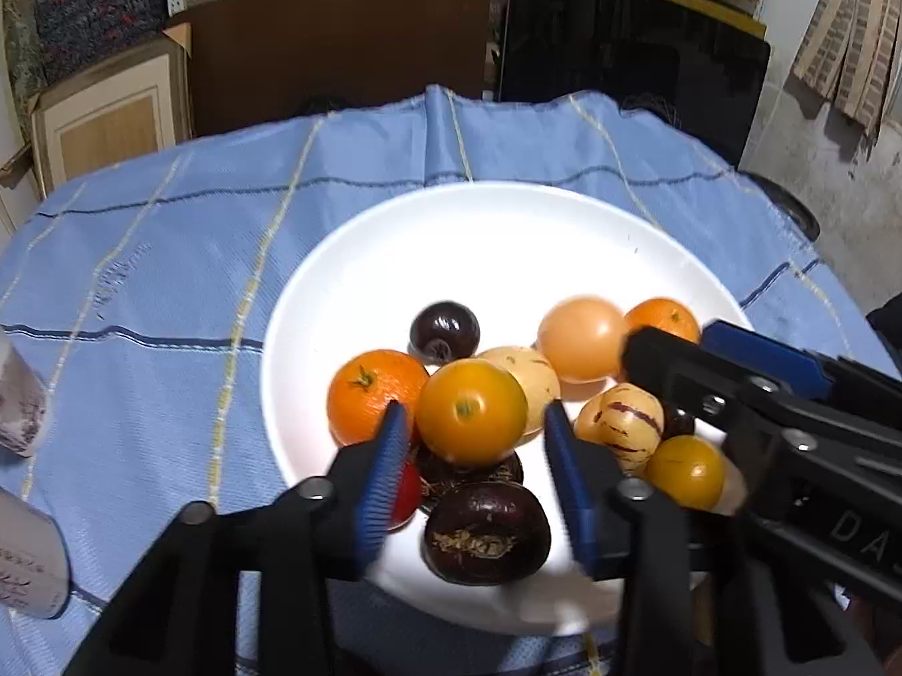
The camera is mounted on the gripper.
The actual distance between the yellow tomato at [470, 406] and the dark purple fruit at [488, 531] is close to 1.7 inches.
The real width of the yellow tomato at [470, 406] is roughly 1.3 inches.
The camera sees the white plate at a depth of 10.3 inches.
